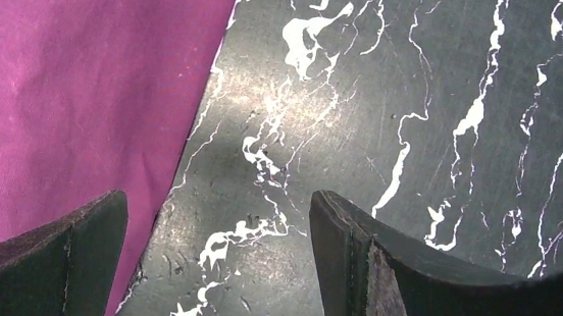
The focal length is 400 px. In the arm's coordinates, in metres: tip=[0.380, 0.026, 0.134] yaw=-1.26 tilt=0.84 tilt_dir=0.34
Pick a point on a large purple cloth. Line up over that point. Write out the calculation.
Large purple cloth: pixel (69, 20)
Where the gripper would land: (226, 170)
Offset right in the picture ~ -0.076 m
Offset up in the picture ~ 0.078 m
Picture right, in the arm's axes = (cos(yaw), sin(yaw)) = (cos(-1.26), sin(-1.26)) = (0.306, -0.952)
Picture up, in the arm's axes = (-sin(yaw), cos(yaw)) = (0.952, 0.306)
Move = offset right * picture right + offset up * picture up = -0.076 * (0.306, -0.952) + 0.078 * (0.952, 0.306) = (0.051, 0.096) m
New position = tip + move = (0.380, 0.026) + (0.051, 0.096) = (0.431, 0.122) m
Length of the move = sqrt(0.051**2 + 0.096**2) = 0.109 m
Lined up already (within 0.02 m)? 0.109 >= 0.02, so no
